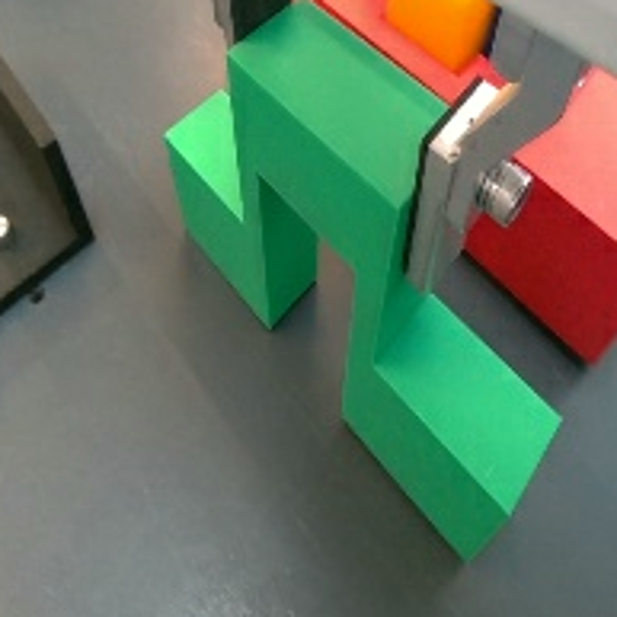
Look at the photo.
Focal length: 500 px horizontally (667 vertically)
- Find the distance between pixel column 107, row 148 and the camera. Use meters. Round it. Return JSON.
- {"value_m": 0.26}
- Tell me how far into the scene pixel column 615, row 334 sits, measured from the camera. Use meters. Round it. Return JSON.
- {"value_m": 0.19}
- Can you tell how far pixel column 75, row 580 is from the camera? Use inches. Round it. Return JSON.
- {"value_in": 7}
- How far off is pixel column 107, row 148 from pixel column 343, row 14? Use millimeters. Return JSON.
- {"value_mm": 131}
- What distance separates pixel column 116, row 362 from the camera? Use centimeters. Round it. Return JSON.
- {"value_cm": 21}
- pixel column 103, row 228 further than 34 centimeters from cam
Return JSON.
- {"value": false}
